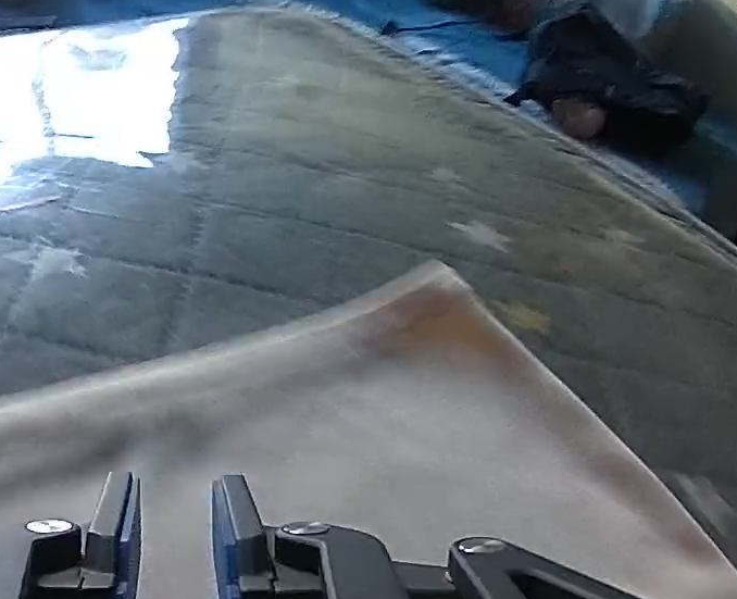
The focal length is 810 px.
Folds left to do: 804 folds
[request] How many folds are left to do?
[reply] There are 804 folds left to do.
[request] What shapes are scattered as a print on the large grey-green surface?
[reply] Pale stars
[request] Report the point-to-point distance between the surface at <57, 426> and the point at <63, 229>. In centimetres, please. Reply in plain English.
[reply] Close to 11.0 centimetres.
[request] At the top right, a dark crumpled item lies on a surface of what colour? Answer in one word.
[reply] Blue
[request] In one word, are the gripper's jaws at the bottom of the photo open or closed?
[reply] Open
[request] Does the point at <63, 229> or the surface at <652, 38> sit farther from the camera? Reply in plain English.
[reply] Looks like the surface at <652, 38>.
